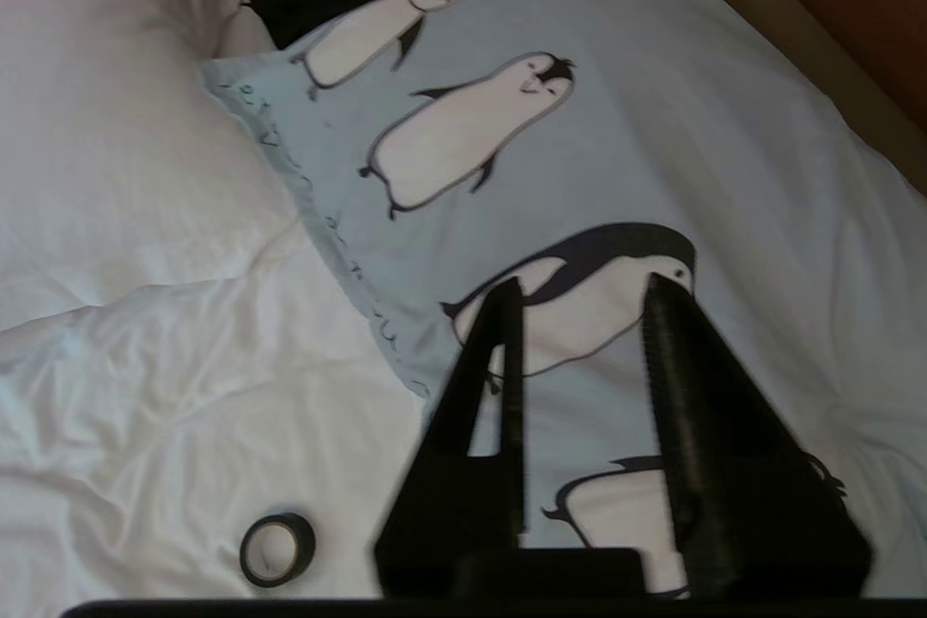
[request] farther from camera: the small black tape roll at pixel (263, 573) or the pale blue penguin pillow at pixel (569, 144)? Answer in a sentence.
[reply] Of the small black tape roll at pixel (263, 573) and the pale blue penguin pillow at pixel (569, 144), the camera is farther from the small black tape roll.
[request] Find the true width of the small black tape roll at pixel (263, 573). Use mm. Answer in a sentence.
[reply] A gripper closing on the small black tape roll at pixel (263, 573) needs an opening of about 61 mm.
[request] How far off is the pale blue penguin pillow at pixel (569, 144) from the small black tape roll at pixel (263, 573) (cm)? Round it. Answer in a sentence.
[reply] In the real scene, the small black tape roll at pixel (263, 573) and the pale blue penguin pillow at pixel (569, 144) are separated by 41 cm, point to point.
